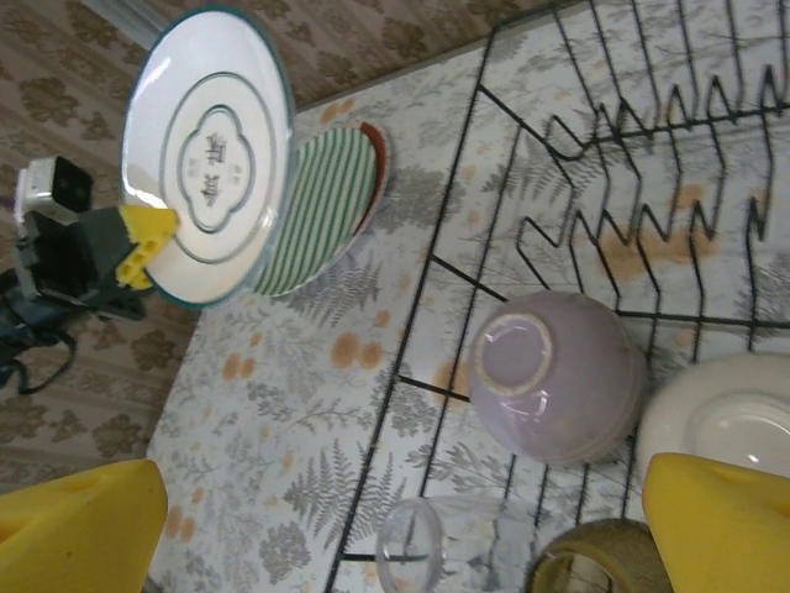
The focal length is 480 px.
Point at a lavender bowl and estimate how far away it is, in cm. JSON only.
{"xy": [558, 371], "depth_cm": 26.6}
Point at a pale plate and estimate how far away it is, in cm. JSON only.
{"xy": [206, 155], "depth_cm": 34.6}
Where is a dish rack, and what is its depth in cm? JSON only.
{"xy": [695, 98], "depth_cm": 36.8}
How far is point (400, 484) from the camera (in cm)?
40.9
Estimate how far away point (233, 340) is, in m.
0.671
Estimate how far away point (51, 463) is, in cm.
68.9
